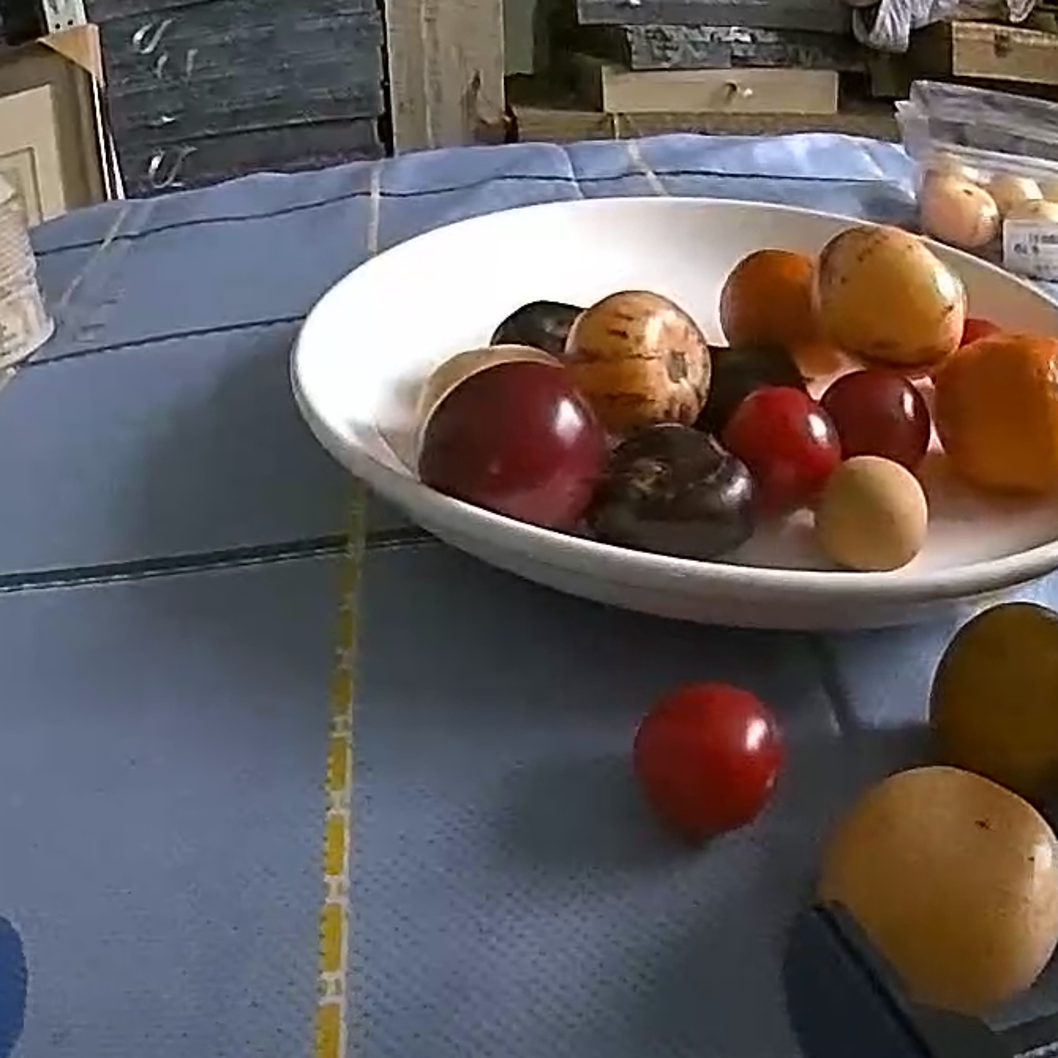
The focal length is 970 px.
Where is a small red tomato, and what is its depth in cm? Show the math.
Pixel: (705, 754)
Edge pixels: (682, 691), (738, 826)
Span in pixels = √((738 - 682)² + (826 - 691)²) = 146 px
Physical span ≈ 2.6 cm
Depth = focal length × physical span / span in pixels = 970 × 2.6 / 146 = 17.3 cm
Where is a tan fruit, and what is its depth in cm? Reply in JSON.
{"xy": [951, 875], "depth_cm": 12.9}
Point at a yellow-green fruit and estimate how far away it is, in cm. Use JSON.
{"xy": [1020, 717], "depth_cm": 15.1}
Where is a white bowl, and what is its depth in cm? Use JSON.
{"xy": [442, 291], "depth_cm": 32.4}
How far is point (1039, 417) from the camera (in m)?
0.204
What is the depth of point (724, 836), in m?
0.174
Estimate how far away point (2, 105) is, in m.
1.060
